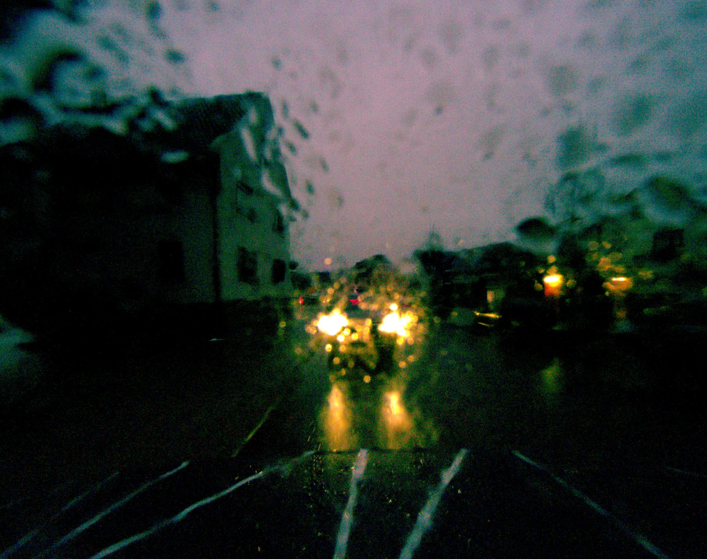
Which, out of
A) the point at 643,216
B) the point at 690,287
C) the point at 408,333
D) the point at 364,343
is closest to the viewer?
the point at 364,343

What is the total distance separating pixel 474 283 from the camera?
144 ft

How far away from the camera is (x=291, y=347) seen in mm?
9572

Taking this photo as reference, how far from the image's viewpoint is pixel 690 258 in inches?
811

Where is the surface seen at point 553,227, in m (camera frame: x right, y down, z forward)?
(6.41, -1.64, 9.49)

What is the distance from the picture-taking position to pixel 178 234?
36.6 feet

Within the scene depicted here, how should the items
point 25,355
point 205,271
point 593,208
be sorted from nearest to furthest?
1. point 25,355
2. point 593,208
3. point 205,271

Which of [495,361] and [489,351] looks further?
[489,351]

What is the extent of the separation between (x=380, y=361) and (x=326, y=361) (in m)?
1.43

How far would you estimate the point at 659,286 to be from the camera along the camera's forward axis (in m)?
22.1

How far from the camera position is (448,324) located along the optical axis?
1665cm

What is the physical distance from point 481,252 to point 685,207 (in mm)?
34382

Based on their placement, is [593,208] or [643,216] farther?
[643,216]

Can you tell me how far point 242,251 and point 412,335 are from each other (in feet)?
25.8

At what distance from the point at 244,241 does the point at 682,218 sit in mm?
29862

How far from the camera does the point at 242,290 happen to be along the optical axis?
12.4 m

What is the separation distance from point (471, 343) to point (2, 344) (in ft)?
34.4

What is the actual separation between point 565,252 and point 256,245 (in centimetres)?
1210

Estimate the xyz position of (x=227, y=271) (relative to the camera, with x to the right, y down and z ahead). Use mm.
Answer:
(-4712, -244, 11313)

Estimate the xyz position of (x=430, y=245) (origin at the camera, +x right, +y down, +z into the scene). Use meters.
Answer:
(5.88, -2.56, 22.99)

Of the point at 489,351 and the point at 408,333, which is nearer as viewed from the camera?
the point at 489,351

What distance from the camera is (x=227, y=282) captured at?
11327 mm

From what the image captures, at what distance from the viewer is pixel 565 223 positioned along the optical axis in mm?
9057
